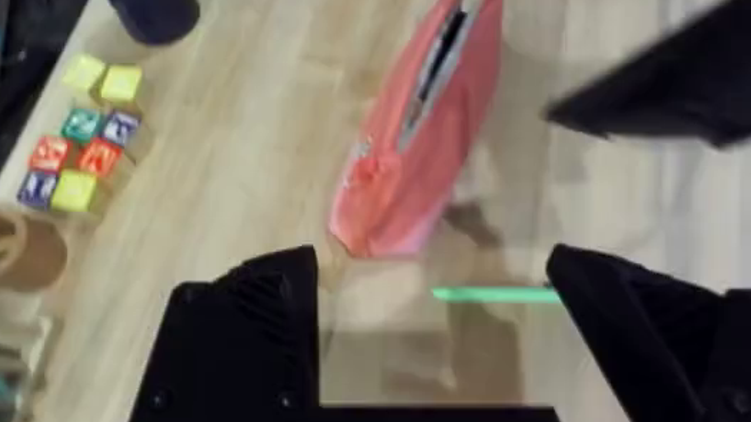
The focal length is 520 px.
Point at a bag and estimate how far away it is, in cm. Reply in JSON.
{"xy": [418, 130], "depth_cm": 33.6}
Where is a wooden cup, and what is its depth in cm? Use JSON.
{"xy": [40, 255], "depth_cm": 39.2}
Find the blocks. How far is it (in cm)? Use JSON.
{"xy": [97, 158], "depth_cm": 42.2}
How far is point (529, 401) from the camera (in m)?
0.365
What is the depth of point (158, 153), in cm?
45.3
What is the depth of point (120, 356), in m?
0.395
